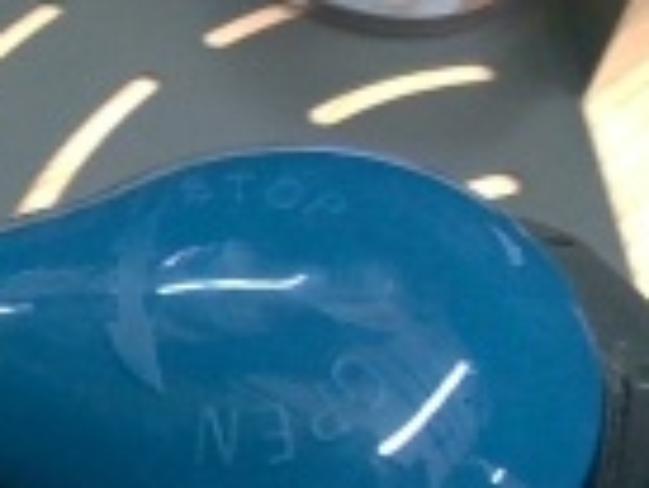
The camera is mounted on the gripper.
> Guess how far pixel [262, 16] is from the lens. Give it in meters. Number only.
0.300
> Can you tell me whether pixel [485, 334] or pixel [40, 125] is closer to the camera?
pixel [485, 334]
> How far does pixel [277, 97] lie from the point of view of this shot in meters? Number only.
0.281
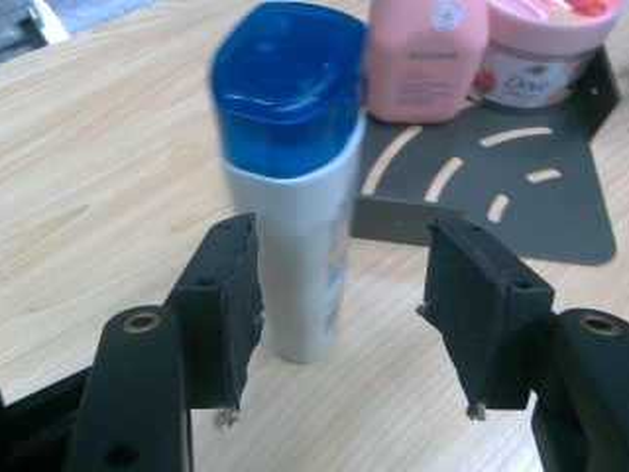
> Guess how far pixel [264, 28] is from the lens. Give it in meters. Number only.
0.099
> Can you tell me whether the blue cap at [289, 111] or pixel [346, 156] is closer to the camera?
blue cap at [289, 111]
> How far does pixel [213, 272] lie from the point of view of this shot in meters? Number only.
0.080
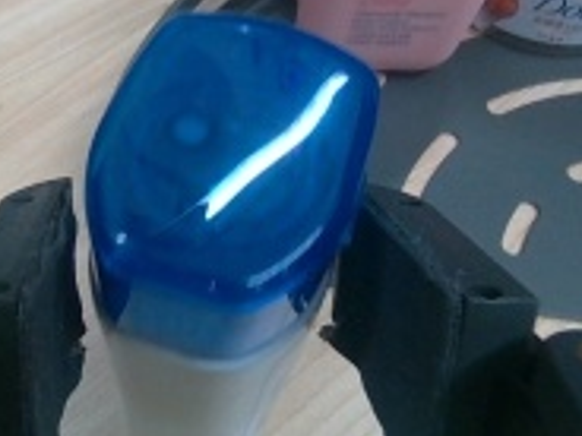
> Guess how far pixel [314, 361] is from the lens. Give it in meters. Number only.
0.243
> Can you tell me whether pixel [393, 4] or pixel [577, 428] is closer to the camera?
pixel [577, 428]
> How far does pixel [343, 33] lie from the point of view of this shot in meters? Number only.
0.277
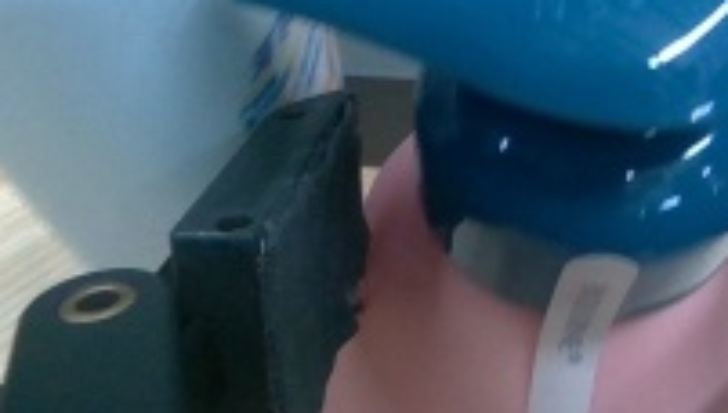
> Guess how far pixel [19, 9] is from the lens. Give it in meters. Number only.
0.067
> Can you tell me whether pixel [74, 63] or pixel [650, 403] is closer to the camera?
pixel [74, 63]
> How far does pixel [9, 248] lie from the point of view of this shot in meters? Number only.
0.225
